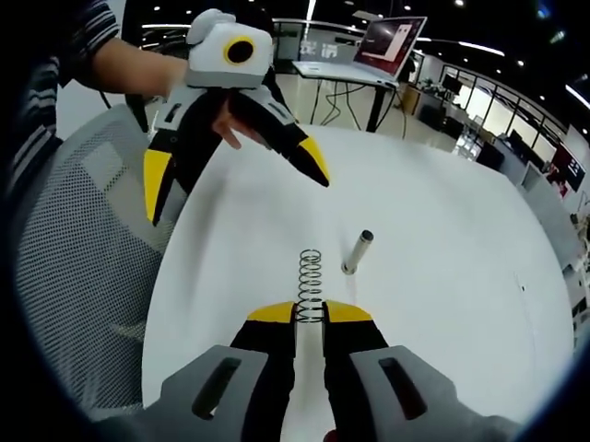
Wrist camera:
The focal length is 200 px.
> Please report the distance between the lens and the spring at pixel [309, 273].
7.5 in
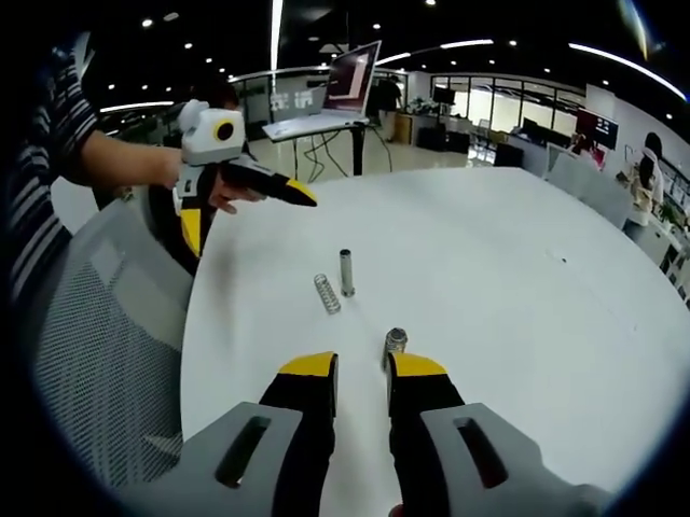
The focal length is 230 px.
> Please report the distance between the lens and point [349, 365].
7.4 in
